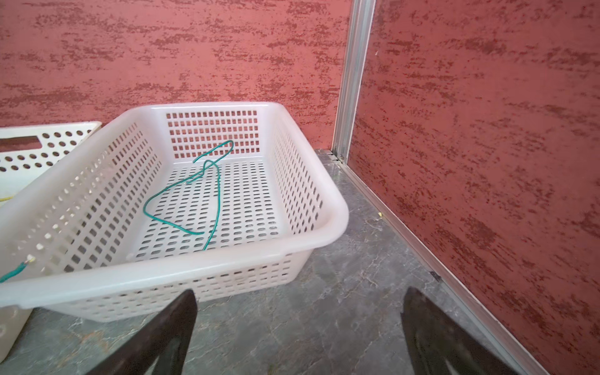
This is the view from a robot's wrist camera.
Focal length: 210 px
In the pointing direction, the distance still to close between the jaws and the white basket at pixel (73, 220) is 9.7 cm.
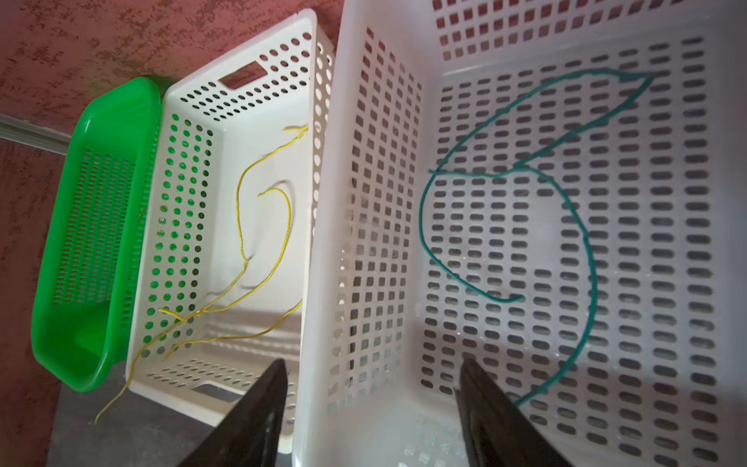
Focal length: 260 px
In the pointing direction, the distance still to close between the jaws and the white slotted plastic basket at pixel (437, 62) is 21.3 cm.
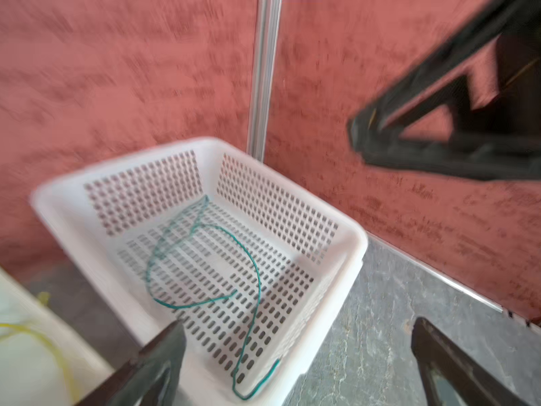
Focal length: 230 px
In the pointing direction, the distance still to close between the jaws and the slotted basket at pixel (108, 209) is 22.1 cm.
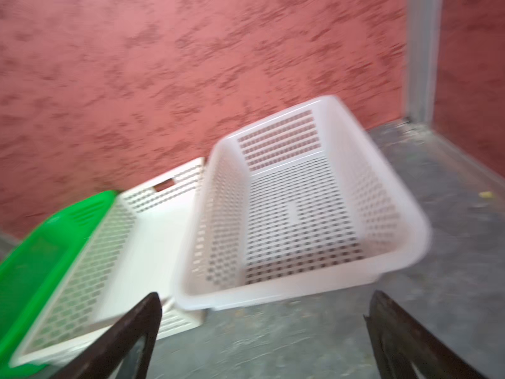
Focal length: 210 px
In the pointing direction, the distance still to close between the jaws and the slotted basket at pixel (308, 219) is 23.2 cm.
